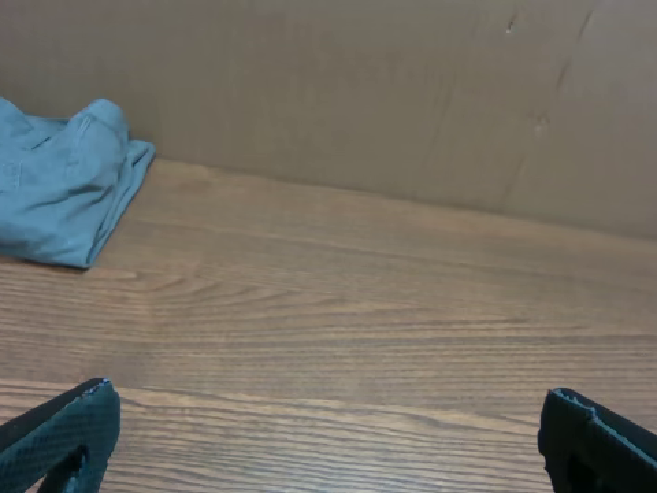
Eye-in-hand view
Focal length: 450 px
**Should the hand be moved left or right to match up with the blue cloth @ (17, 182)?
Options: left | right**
left

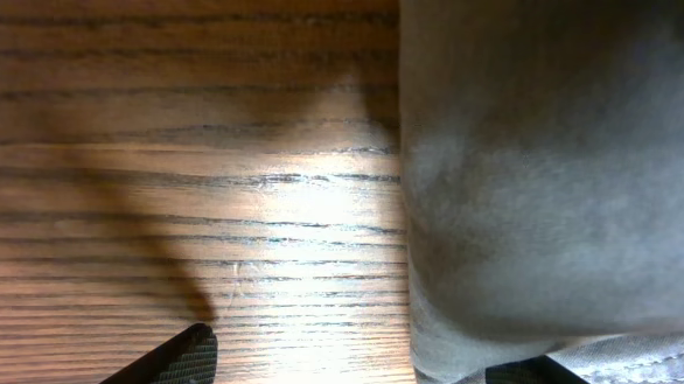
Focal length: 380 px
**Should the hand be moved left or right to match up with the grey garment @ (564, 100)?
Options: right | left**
right

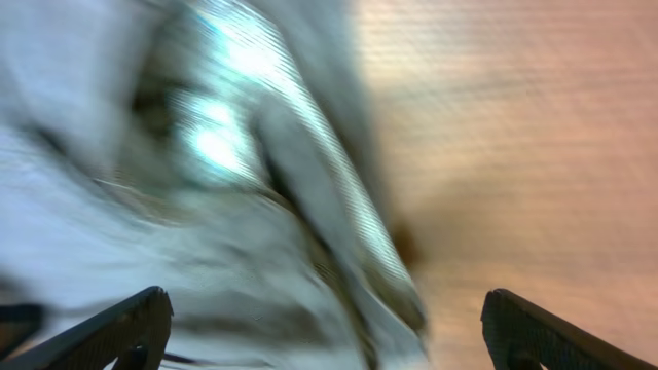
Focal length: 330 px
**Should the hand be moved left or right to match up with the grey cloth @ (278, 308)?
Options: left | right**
left

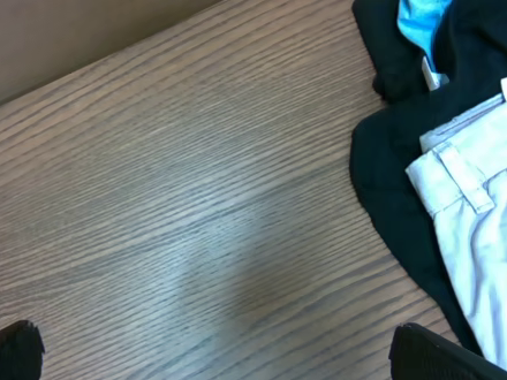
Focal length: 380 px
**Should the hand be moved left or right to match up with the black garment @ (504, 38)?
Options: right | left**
right

